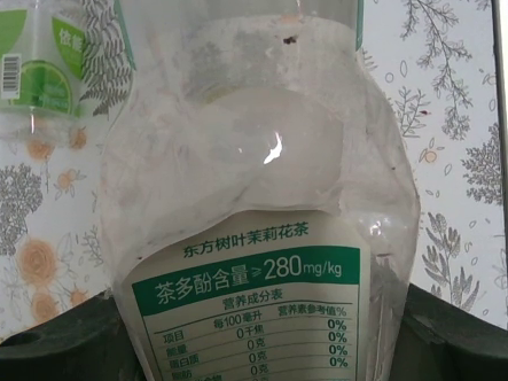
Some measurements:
does the small green-labelled bottle located at (36, 61) fall within 14 cm of gripper tips
(Y/N)
=> N
